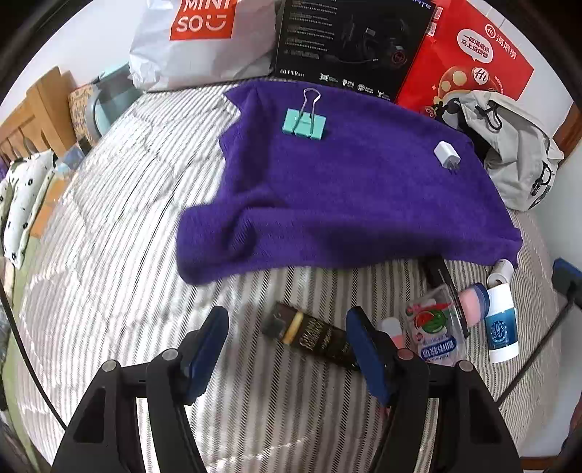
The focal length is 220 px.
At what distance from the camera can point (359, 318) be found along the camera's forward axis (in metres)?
0.10

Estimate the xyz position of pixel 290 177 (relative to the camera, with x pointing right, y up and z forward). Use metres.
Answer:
(0.003, 0.065, 0.186)

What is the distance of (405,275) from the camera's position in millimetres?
164

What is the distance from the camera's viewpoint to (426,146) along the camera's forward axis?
25.1cm

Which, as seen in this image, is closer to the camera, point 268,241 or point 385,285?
point 268,241

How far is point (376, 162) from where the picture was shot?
0.21m

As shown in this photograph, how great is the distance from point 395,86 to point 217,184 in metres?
0.34

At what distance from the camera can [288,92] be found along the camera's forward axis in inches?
8.59

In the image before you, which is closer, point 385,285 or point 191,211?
point 191,211

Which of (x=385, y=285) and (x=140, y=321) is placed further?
(x=385, y=285)

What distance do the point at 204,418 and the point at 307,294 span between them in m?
0.11

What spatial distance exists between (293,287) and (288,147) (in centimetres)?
13.8

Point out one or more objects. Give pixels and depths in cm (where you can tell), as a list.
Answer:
- black headset box (349,40)
- white shopping bag (204,44)
- red paper bag (469,51)
- white pillow (22,197)
- striped bedding (120,226): 15.4 cm

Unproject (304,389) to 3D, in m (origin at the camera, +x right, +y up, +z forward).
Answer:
(0.011, -0.086, 0.121)

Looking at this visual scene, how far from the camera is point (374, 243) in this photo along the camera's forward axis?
0.14m

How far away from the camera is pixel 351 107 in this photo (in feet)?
0.77

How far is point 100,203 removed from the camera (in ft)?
0.53

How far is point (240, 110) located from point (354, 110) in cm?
14.4
